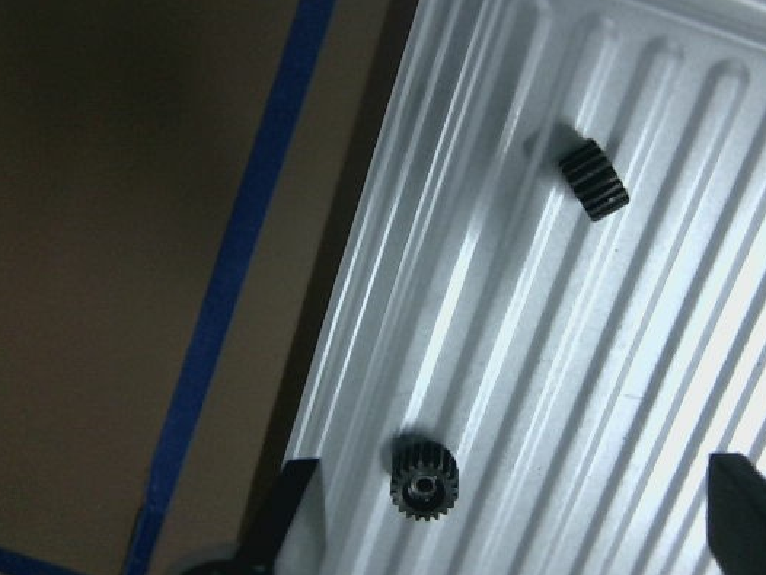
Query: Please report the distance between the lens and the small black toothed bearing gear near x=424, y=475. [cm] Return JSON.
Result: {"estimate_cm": 21.7}
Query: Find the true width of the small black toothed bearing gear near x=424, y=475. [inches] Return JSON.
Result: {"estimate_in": 0.8}
